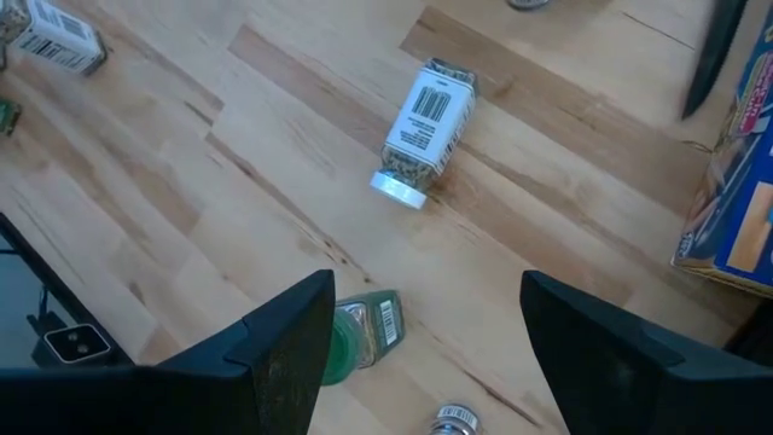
Q: what's the side-to-side gap from the fingers to the white lid at 395,189
I need it in millimetres.
A: left by 10
Q: How far apart are the jaw tips and the spice jar at 425,133? I need it in millimetres. Number only.
A: 192
Q: What forward advance puts the fingertips level with the white lid at 395,189? I need it in millimetres. Number only.
A: 181
